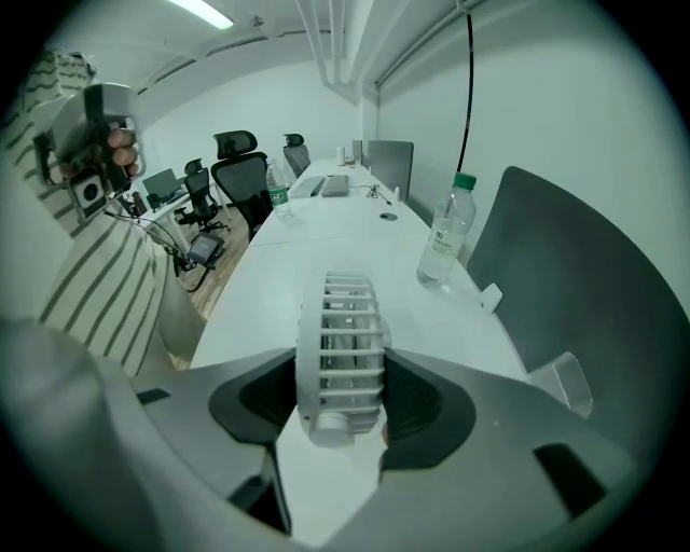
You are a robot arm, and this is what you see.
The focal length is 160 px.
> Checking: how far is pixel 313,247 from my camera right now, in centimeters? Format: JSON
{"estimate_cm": 44.4}
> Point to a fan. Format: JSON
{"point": [342, 335]}
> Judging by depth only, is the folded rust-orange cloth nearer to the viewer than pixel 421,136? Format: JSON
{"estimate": null}
